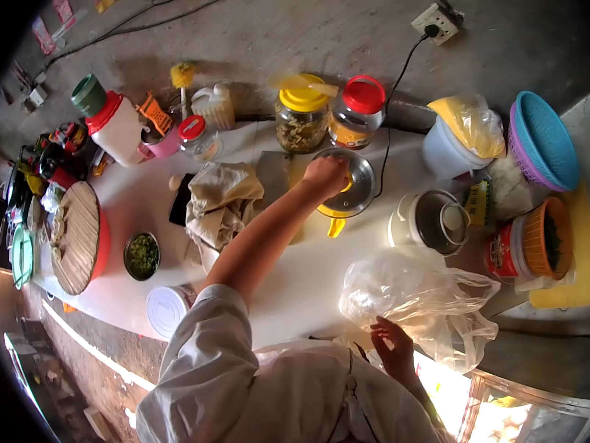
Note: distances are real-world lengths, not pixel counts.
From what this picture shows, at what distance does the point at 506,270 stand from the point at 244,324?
783 millimetres

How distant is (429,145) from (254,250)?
0.656 meters

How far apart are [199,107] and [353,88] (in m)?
0.451

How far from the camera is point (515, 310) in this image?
58.7 cm

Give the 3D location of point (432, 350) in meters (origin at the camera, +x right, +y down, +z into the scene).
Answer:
(0.315, 0.312, 0.399)

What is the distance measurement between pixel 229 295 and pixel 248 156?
525mm

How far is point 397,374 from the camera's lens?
0.312m

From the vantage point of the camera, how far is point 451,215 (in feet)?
1.491

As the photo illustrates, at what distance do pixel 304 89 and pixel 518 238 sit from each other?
0.754 m

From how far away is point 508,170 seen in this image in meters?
0.476

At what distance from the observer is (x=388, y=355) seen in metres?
0.322

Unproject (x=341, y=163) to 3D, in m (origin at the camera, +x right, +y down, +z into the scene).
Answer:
(0.081, -0.105, 0.390)

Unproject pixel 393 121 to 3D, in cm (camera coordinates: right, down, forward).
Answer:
(32.4, -33.8, 65.8)

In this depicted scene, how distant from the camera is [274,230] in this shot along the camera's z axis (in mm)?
328

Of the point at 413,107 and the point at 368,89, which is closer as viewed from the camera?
the point at 368,89

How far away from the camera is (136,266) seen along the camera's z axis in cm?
56.0

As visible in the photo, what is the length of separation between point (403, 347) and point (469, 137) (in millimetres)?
548

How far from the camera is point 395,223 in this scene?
55.3cm

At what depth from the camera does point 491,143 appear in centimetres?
44.2
